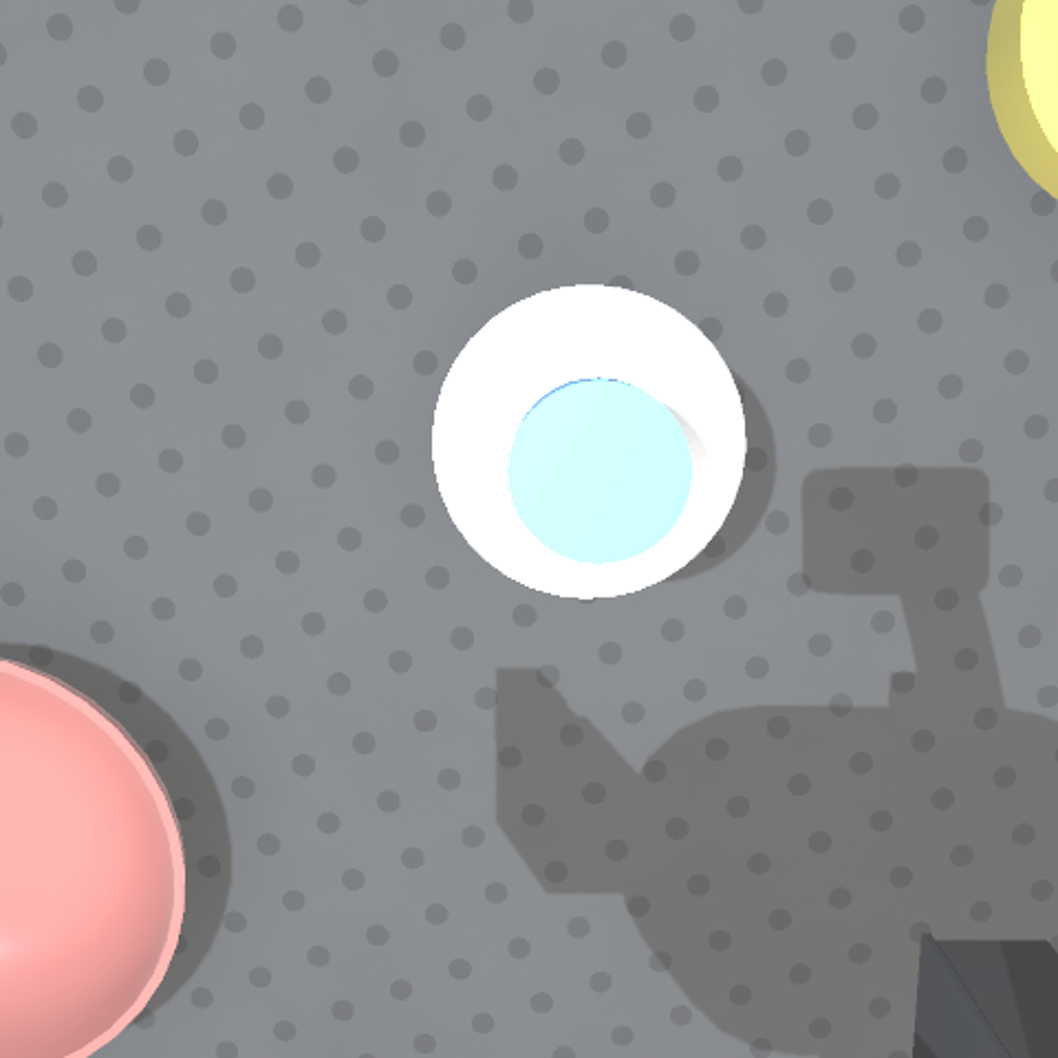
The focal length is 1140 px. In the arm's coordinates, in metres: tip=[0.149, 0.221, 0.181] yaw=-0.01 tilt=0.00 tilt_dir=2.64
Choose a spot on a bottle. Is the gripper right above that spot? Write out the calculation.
Bottle: pixel (589, 441)
Where the gripper would land: (513, 520)
Gap right in the picture ≈ 0.017 m
Gap up in the picture ≈ 0.039 m
Picture right, in the arm's axes = (cos(yaw), sin(yaw)) = (cos(-0.01), sin(-0.01)) = (1.000, -0.010)
Picture up, in the arm's axes = (-sin(yaw), cos(yaw)) = (0.010, 1.000)
Move = gap right * picture right + gap up * picture up = 0.017 * (1.000, -0.010) + 0.039 * (0.010, 1.000) = (0.017, 0.039) m
Target = tip + move = (0.149, 0.221) + (0.017, 0.039) = (0.166, 0.260) m
Length of the move = sqrt(0.017^2 + 0.039^2) = 0.043 m
Lined up (within 0.02 m)? 0.043 >= 0.02, so no
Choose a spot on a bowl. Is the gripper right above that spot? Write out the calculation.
Bowl: pixel (9, 856)
Where the gripper would land: (513, 520)
Gap right in the picture ≈ -0.158 m
Gap up in the picture ≈ -0.110 m
Picture right, in the arm's axes = (cos(yaw), sin(yaw)) = (cos(-0.01), sin(-0.01)) = (1.000, -0.010)
Picture up, in the arm's axes = (-sin(yaw), cos(yaw)) = (0.010, 1.000)
Move = gap right * picture right + gap up * picture up = -0.158 * (1.000, -0.010) + (-0.110) * (0.010, 1.000) = (-0.159, -0.108) m
Target = tip + move = (0.149, 0.221) + (-0.159, -0.108) = (-0.010, 0.113) m
Length of the move = sqrt((-0.159)^2 + (-0.108)^2) = 0.192 m
Lined up (within 0.02 m)? 0.192 >= 0.02, so no
